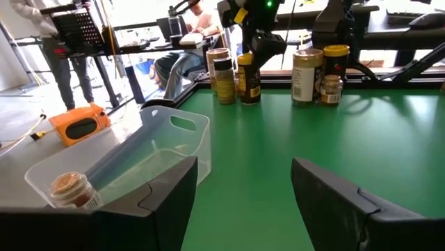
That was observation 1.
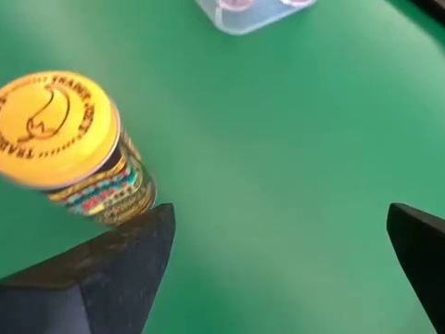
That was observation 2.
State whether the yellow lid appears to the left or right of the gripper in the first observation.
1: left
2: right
2

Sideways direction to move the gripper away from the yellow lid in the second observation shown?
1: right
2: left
1

